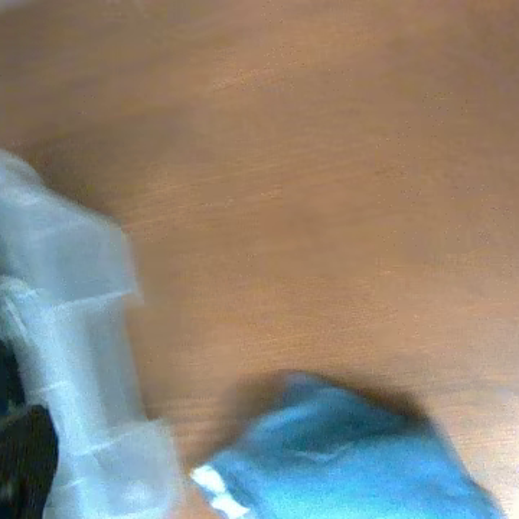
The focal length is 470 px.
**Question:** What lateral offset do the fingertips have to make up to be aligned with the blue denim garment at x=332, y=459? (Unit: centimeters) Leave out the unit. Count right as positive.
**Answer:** 3.9

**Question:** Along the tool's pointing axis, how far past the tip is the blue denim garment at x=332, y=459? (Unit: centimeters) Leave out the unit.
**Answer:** 18.1

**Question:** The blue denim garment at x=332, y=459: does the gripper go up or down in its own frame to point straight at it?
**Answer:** down

